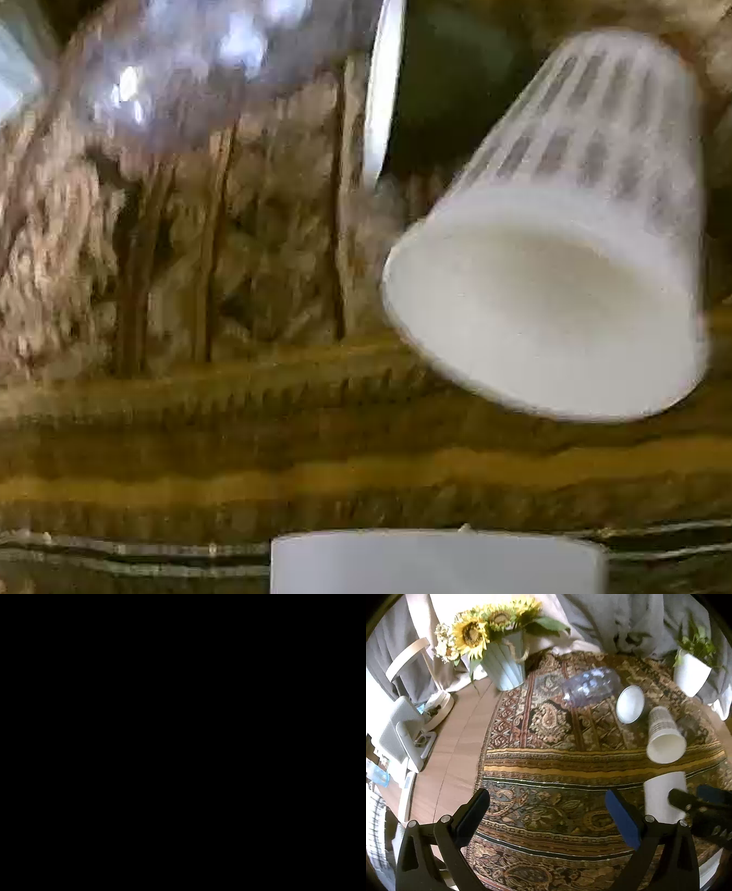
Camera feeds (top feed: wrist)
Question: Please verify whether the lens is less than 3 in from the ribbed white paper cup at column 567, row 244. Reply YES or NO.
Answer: NO

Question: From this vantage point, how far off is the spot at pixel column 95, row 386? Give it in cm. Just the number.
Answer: 23.6

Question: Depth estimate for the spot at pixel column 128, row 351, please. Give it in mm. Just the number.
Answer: 238

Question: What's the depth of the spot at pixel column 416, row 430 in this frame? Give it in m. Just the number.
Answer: 0.183

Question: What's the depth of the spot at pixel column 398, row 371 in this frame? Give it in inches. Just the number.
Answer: 7.6

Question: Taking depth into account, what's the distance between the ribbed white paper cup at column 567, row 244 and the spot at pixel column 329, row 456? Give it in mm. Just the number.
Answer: 98

